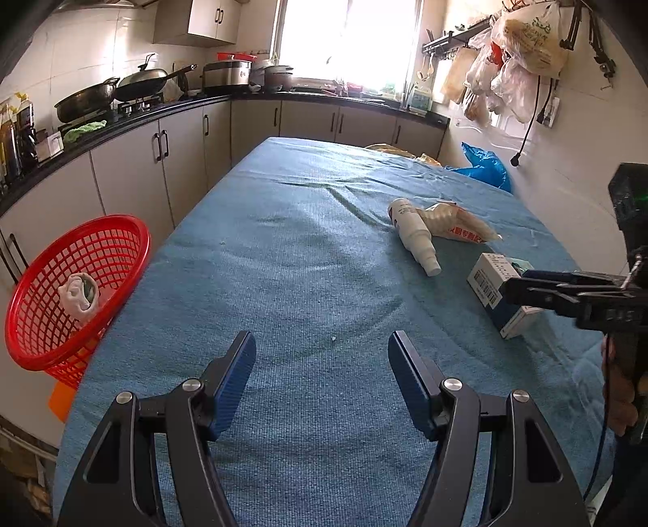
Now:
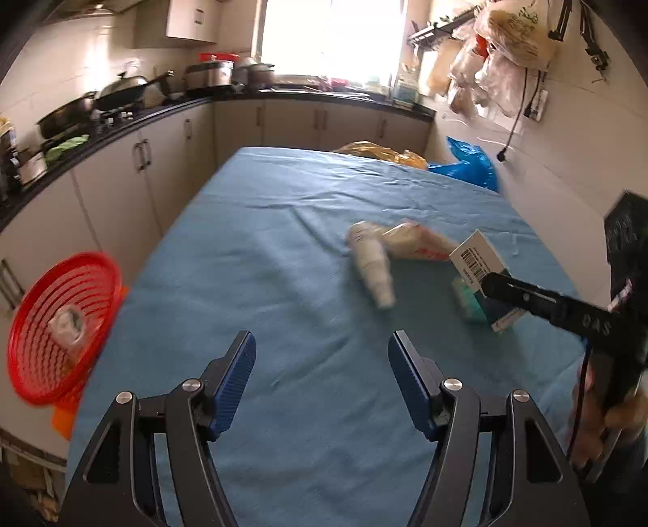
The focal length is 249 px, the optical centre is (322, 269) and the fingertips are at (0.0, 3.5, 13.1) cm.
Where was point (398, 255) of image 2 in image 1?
[436, 231]
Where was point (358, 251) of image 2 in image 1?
[402, 222]
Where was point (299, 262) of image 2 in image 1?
[343, 230]
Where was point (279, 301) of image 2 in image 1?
[327, 263]
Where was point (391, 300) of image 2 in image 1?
[438, 267]
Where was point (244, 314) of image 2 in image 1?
[291, 273]
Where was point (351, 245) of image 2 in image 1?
[392, 219]
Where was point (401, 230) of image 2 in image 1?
[439, 207]
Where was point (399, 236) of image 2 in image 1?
[438, 213]
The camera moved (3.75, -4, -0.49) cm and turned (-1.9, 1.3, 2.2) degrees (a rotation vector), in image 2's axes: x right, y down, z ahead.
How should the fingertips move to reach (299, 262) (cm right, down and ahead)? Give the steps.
Match in image 1: (343, 230)
Lens distortion: small
Corrected for the turn = (343, 230) rotated by (1.9, -1.3, -2.2) degrees = (336, 221)
Disparity in y = 221 − 262 = -41 px
Pixels from centre = 221 − 269 = -48 px
Depth = (focal length × move down − pixels from centre × move ahead) ÷ disparity = (249 × (-4) − (-48) × (-0.49)) ÷ (-41) = (-996 − 23.52) ÷ (-41) = -1019.52 ÷ (-41) = 24.9 cm
Right of the camera = (x − centre x) × depth ÷ focal length = (299 − 322) × 24.9 ÷ 249 = -2.3 cm
Down from the camera = (y − centre y) × depth ÷ focal length = (262 − 269) × 24.9 ÷ 249 = -0.7 cm
Offset = (right, down, depth) − fingertips = (-2.3, -0.7, 24.9) − (0.0, 3.5, 13.1) = (-2.3, -4.2, 11.8) cm
Is that point where the fingertips would close? no
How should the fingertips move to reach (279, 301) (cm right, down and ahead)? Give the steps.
Match in image 1: (327, 263)
Lens distortion: small
Corrected for the turn = (327, 263) rotated by (1.9, -1.3, -2.2) degrees = (321, 255)
Disparity in y = 255 − 301 = -46 px
Pixels from centre = 255 − 269 = -14 px
Depth = (focal length × move down − pixels from centre × move ahead) ÷ disparity = (249 × (-4) − (-14) × (-0.49)) ÷ (-46) = (-996 − 6.86) ÷ (-46) = -1002.86 ÷ (-46) = 21.8 cm
Right of the camera = (x − centre x) × depth ÷ focal length = (279 − 322) × 21.8 ÷ 249 = -3.8 cm
Down from the camera = (y − centre y) × depth ÷ focal length = (301 − 269) × 21.8 ÷ 249 = 2.8 cm
Offset = (right, down, depth) − fingertips = (-3.8, 2.8, 21.8) − (0.0, 3.5, 13.1) = (-3.8, -0.7, 8.7) cm
Is that point where the fingertips would close? no
